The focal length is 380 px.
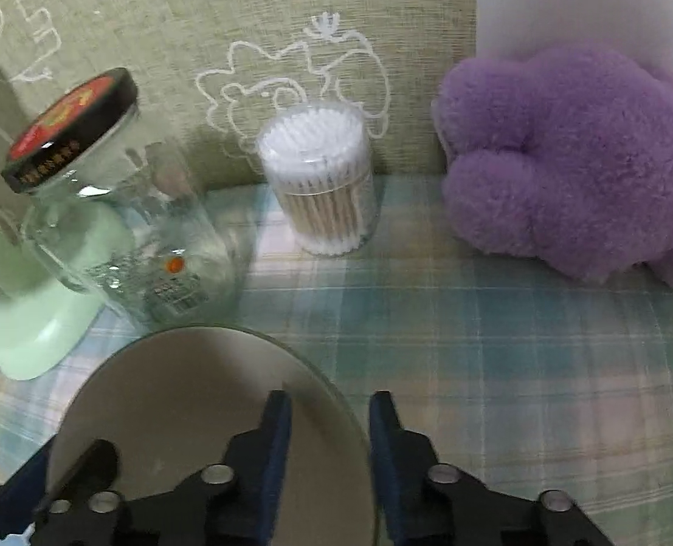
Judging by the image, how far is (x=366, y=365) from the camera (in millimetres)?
181

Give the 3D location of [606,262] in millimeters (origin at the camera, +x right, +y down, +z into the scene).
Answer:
(147, -9, 166)

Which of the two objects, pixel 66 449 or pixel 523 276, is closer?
pixel 66 449

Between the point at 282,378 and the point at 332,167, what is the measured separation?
100 millimetres

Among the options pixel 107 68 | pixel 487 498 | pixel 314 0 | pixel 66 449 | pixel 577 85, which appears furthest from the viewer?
pixel 107 68

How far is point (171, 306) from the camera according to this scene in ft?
0.594

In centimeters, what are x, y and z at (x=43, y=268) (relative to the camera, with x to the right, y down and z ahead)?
(-24.3, -1.1, 24.2)

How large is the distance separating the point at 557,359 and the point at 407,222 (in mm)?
121

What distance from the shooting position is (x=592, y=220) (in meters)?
0.155

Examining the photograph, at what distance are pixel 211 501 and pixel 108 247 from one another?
123mm

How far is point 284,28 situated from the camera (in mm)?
185

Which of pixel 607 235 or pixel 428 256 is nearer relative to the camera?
pixel 607 235

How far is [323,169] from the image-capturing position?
17.1 cm

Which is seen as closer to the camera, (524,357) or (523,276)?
(524,357)

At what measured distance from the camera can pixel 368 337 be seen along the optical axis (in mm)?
189

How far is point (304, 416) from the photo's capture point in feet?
0.368

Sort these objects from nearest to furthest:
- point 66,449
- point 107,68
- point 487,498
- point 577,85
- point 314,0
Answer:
point 487,498 → point 66,449 → point 577,85 → point 314,0 → point 107,68

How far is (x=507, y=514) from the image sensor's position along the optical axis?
0.207 feet

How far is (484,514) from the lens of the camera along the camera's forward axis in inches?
2.36

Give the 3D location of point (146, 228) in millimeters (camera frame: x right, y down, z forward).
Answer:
(-80, -20, 144)

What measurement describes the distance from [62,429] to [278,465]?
9.9 centimetres

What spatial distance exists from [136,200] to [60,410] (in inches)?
6.60

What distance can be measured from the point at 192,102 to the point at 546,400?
0.918ft
